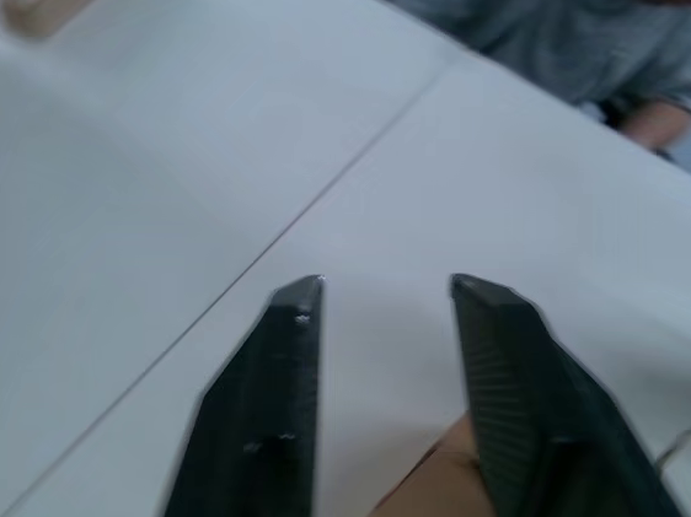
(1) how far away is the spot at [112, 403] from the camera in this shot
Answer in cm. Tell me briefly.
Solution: In camera coordinates, the spot at [112, 403] has a depth of 23.6 centimetres.
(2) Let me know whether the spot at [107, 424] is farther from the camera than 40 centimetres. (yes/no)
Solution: no
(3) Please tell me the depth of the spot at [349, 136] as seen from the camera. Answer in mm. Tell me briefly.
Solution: The z-distance from the camera to the spot at [349, 136] is 402 millimetres.
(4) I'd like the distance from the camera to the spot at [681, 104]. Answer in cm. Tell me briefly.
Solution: From the viewpoint of this photo, the spot at [681, 104] is 85.6 centimetres away.
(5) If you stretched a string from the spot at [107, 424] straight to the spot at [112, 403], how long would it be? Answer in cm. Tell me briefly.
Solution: The real-world distance between the spot at [107, 424] and the spot at [112, 403] is approximately 1.0 centimetres.
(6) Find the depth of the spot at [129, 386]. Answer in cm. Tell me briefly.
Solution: From the viewpoint of this photo, the spot at [129, 386] is 24.3 centimetres away.
